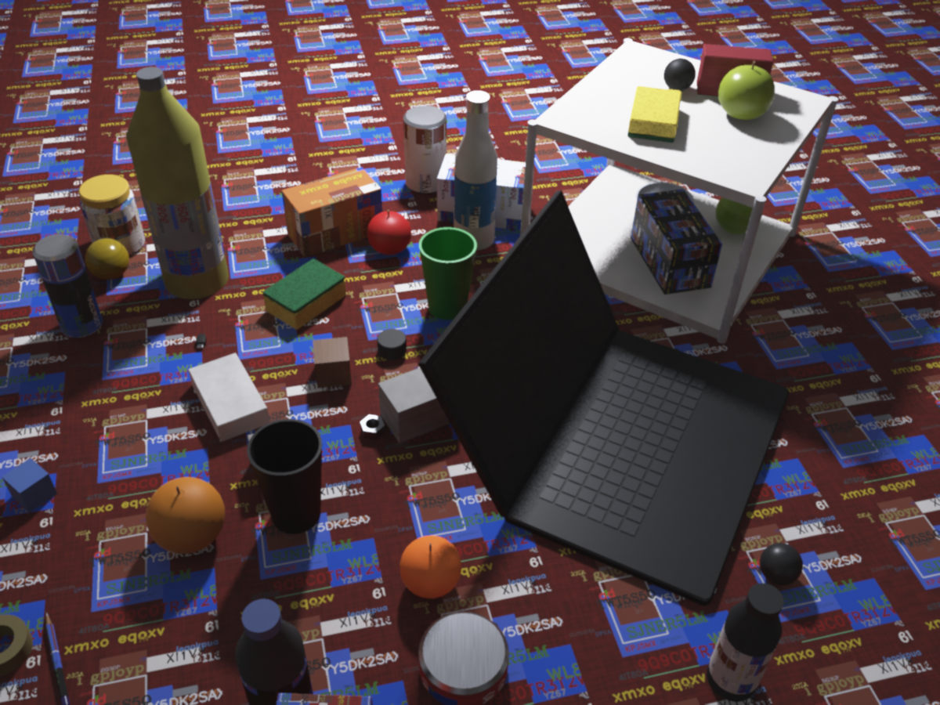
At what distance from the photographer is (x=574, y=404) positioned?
115.5cm

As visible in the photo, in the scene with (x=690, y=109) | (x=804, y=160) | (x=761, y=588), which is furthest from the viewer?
(x=804, y=160)

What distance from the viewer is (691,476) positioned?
107.8cm

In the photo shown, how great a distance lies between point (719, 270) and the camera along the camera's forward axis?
134.5cm

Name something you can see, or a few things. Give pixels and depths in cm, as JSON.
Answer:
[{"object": "cylinder", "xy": [392, 344], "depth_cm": 121.1}, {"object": "ball", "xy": [679, 74], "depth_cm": 125.7}]

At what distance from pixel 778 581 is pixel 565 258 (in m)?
0.443

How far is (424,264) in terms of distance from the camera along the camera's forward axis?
1224 millimetres

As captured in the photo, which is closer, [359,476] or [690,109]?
[359,476]

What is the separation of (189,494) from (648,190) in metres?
0.842

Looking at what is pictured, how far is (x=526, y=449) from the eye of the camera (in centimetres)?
106.9

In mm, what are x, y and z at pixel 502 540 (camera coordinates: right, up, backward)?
(35, -203, -1024)

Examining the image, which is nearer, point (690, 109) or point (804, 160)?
point (690, 109)

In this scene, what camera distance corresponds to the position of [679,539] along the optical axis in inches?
39.96

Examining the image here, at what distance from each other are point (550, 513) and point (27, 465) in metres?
0.574

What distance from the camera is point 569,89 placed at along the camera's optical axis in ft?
5.735

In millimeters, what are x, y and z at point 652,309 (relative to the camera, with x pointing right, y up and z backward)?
(248, 58, -1297)

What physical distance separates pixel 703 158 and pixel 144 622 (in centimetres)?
82.2

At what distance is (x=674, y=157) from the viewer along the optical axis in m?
1.167
